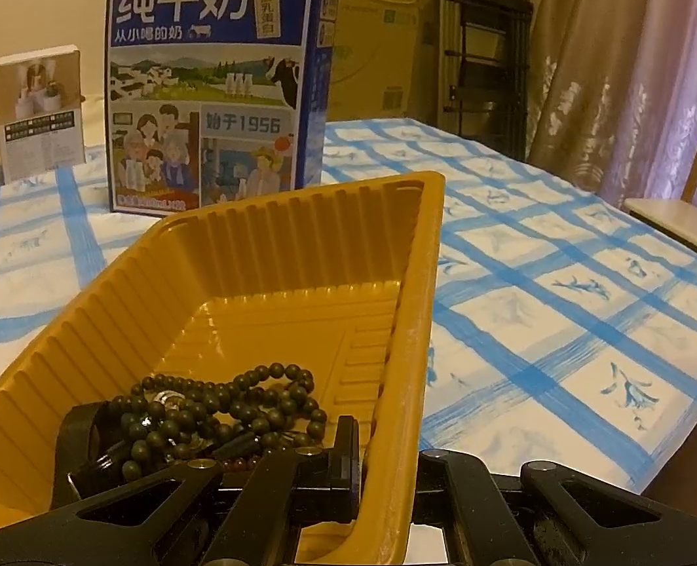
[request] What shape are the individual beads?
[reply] The individual beads are round.
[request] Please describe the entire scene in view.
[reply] A yellow plastic tray holding dark beads and other dark items stands on a table covered with a blue and white cloth, with the black jaws of a gripper at its near edge. Behind the tray are a blue printed carton and a smaller printed item standing upright. A patterned curtain hangs in the background on the right.
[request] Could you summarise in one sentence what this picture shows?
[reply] The picture shows a gripper at the edge of a yellow container with dark beads inside, on a table with a checked cloth.
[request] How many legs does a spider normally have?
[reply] A spider normally has eight legs.
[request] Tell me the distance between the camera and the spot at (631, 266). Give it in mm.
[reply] approx. 502 mm
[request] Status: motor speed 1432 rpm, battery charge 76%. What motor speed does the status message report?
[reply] The reported motor speed is 1432 rpm.
